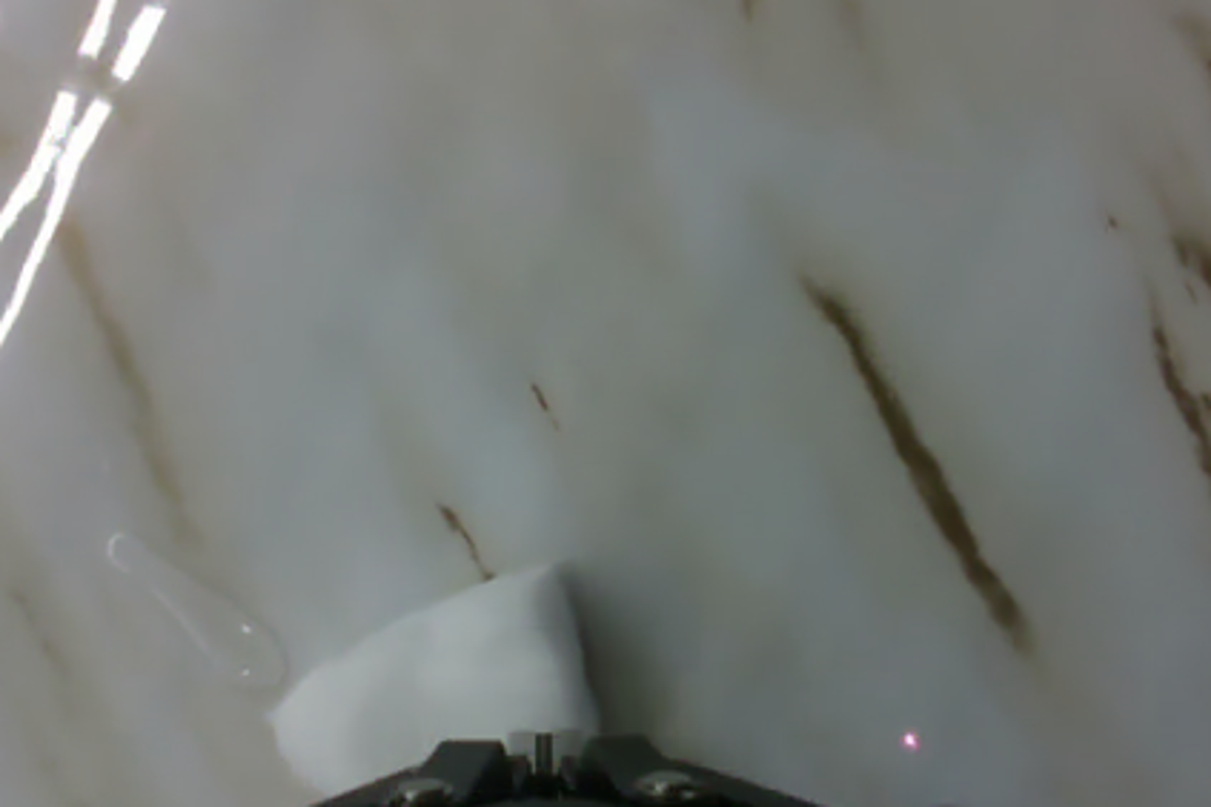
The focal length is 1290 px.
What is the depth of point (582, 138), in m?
0.294
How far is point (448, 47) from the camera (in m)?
0.298
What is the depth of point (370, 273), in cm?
29.7
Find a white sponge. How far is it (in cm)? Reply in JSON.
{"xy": [465, 673], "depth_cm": 27.4}
